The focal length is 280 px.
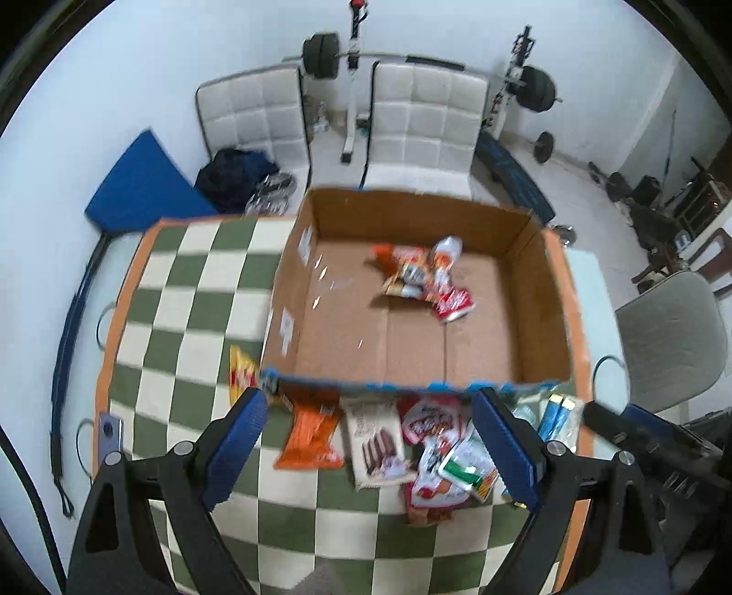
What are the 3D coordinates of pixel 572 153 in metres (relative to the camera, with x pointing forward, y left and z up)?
(1.709, -1.815, 1.405)

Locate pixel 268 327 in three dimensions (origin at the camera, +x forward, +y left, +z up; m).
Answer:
(0.262, 0.097, -0.017)

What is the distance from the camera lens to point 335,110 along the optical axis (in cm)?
169.7

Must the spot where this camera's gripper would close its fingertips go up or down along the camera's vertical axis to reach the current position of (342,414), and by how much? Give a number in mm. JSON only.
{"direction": "down", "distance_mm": 92}

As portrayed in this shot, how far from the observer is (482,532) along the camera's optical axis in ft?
0.885

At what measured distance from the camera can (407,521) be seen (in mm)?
276

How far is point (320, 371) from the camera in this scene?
13.69 inches

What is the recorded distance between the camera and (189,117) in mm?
645

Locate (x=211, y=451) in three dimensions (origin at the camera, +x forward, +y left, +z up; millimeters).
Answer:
(68, 48, -43)

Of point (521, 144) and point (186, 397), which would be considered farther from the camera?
point (521, 144)

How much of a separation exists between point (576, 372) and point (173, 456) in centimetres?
50.3

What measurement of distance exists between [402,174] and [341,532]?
103.1cm

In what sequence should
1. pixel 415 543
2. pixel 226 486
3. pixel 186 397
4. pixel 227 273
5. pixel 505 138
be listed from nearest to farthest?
pixel 226 486 → pixel 415 543 → pixel 186 397 → pixel 227 273 → pixel 505 138

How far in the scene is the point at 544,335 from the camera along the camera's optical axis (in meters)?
0.312

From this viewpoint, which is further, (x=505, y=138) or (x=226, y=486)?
(x=505, y=138)

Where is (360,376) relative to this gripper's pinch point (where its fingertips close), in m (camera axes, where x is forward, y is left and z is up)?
(0.217, 0.010, -0.048)

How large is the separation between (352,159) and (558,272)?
150.0 cm

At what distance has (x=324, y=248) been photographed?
42.3cm

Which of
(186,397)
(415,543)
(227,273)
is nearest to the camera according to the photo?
(415,543)

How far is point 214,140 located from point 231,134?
74 mm

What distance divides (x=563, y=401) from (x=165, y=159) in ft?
3.421

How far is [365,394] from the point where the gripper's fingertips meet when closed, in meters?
0.187

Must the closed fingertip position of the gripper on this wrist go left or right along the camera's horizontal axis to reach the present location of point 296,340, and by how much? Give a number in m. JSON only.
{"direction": "left", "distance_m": 0.093}

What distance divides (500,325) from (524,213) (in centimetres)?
16.8

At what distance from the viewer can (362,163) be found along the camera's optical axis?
155.5 centimetres

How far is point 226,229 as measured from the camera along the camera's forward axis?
0.448m

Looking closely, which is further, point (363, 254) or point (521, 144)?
point (521, 144)
